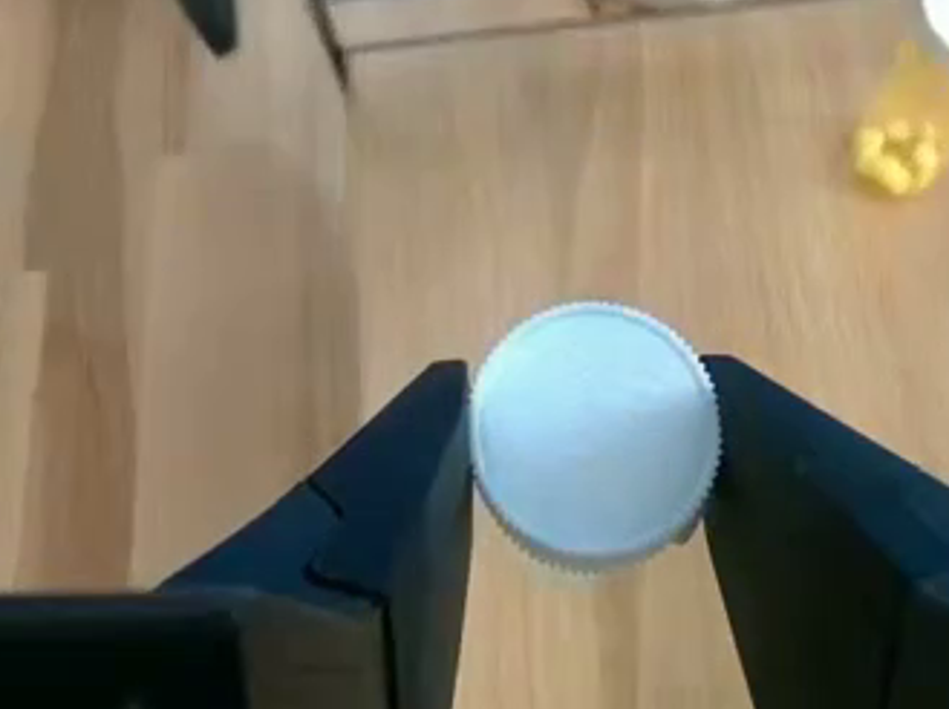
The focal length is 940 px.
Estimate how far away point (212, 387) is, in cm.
37.4
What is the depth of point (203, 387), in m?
0.374
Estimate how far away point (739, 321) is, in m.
0.222
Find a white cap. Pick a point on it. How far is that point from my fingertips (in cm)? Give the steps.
Where the fingertips would meet: at (594, 396), depth ≈ 10.9 cm
White cap: at (595, 427), depth ≈ 9.3 cm
Forward = object depth - fingertip depth = 9.3 - 10.9 = -1.6 cm
Right of the fingertips ≈ -0.1 cm
Down from the fingertips ≈ 0.1 cm
Total distance = √(forward² + right² + down²) = √((-1.6)² + (-0.1)² + 0.1²) = 1.6 cm
